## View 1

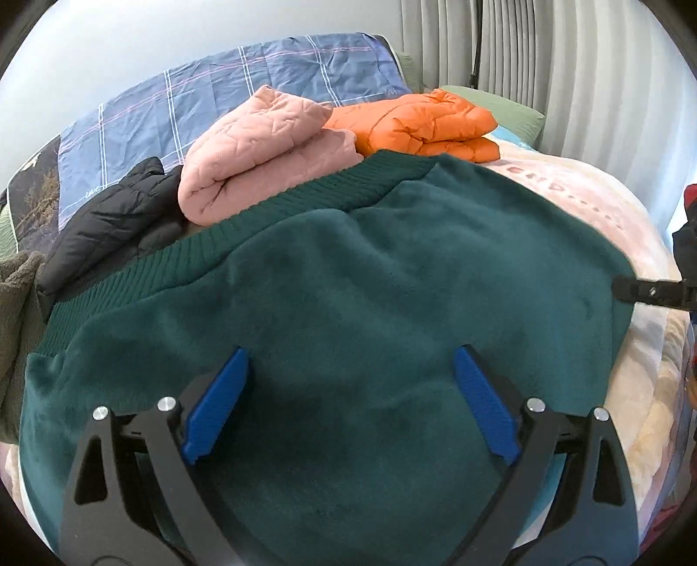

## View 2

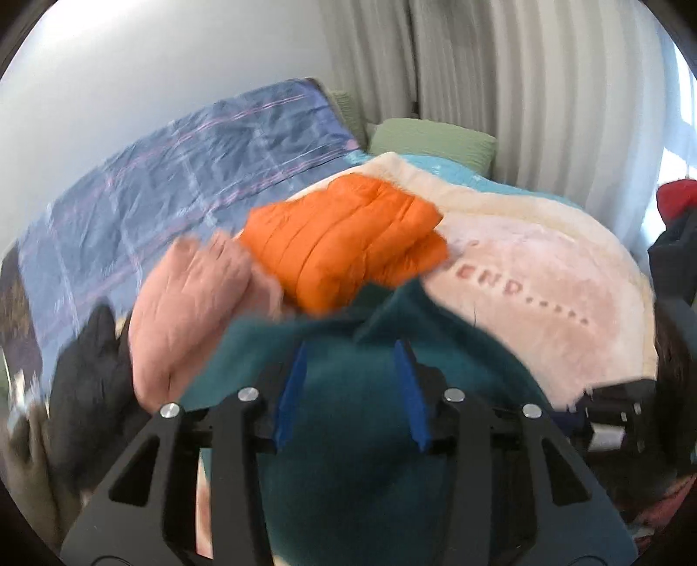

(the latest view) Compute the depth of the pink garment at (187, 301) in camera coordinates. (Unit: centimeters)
about 24.1 centimeters
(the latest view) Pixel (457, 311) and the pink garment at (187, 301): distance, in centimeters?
about 29.3 centimeters
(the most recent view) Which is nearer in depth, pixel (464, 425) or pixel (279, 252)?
pixel (464, 425)
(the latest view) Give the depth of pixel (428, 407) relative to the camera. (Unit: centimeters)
about 7.3 centimeters
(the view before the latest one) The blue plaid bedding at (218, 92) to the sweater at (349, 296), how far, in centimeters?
about 101.5 centimeters
